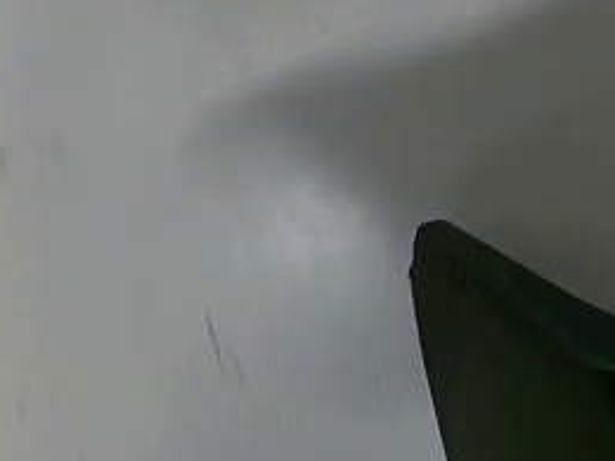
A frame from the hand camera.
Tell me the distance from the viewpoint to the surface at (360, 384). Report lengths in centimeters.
17.6 centimeters
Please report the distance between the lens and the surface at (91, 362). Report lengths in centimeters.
21.5 centimeters
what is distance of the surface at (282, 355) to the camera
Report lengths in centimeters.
18.4 centimeters
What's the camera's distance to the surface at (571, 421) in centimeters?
9.4 centimeters
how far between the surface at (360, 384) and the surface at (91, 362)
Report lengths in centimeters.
7.1 centimeters
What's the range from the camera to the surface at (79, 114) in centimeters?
20.1 centimeters
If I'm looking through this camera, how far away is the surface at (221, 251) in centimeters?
18.7 centimeters
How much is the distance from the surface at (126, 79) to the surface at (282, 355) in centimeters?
6.5 centimeters
